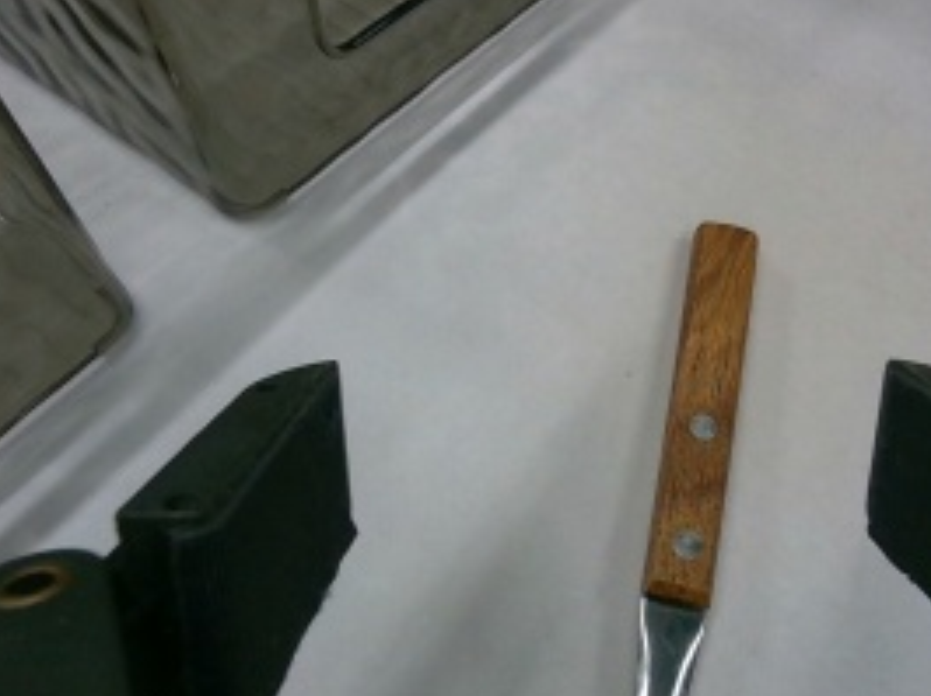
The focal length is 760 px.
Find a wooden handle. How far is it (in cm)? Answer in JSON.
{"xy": [722, 260], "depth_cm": 18.8}
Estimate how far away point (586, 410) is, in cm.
17.5
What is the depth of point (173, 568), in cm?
6.2
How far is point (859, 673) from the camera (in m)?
0.15
